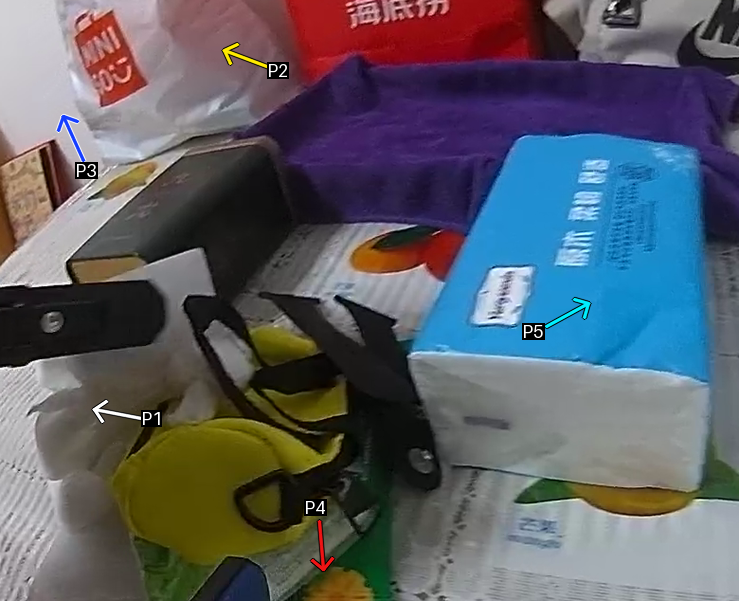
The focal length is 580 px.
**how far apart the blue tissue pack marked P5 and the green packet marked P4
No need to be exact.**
Close to 114 mm.

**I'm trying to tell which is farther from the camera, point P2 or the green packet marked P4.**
Point P2 lies farther out.

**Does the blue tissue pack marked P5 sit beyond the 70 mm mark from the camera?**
Yes

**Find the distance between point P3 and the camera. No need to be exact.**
That's 843 mm.

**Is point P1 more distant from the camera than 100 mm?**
Yes

